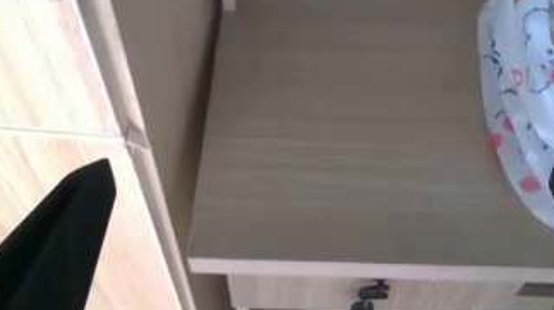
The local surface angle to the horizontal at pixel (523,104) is 76°.
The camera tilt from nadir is 38°.
